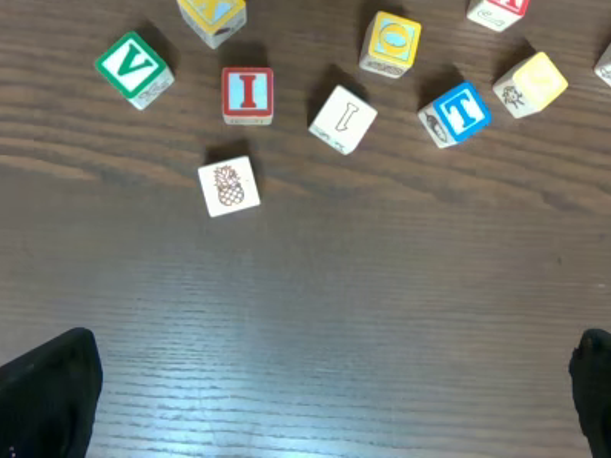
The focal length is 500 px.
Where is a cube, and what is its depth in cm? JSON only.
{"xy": [531, 83], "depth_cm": 32.8}
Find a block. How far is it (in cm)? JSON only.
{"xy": [211, 2], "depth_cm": 29.7}
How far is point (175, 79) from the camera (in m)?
0.321
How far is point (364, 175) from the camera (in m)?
0.338
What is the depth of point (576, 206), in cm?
36.1
